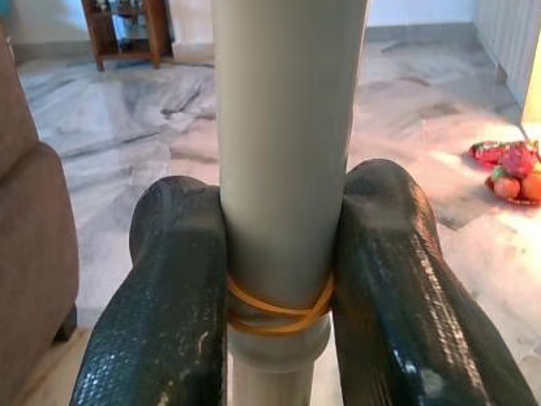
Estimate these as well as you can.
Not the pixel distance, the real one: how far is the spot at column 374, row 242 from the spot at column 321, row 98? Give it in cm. 2.3cm
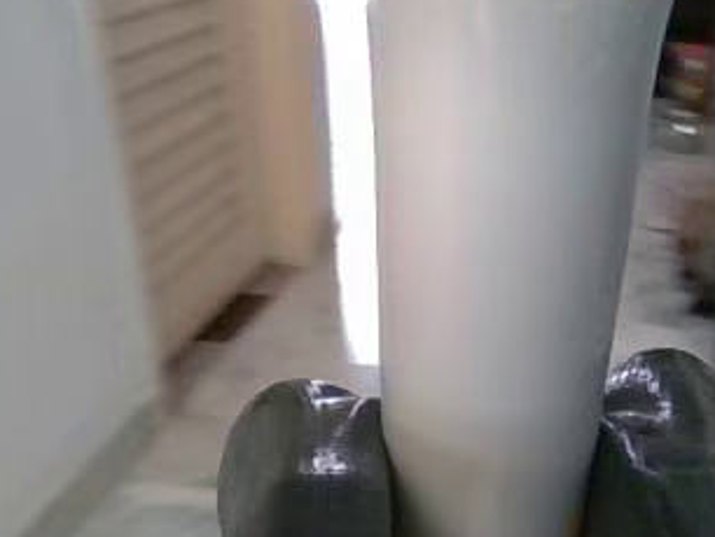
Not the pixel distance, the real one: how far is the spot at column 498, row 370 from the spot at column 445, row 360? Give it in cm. 0.4cm
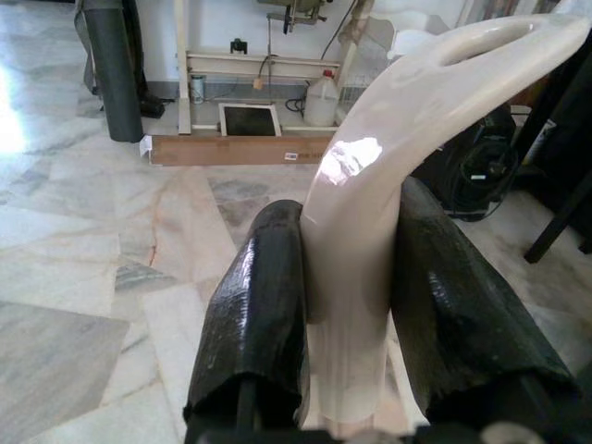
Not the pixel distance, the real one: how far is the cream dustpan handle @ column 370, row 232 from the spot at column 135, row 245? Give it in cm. 110.1cm
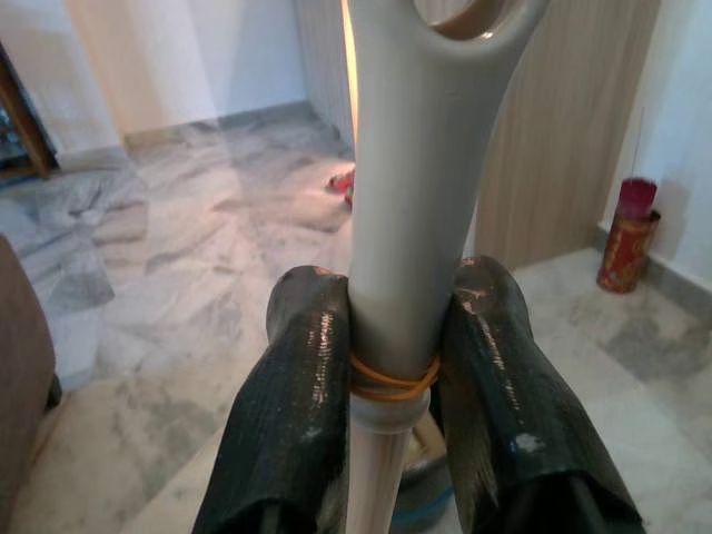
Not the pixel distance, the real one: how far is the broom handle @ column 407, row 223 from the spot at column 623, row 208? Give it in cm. 124.8cm
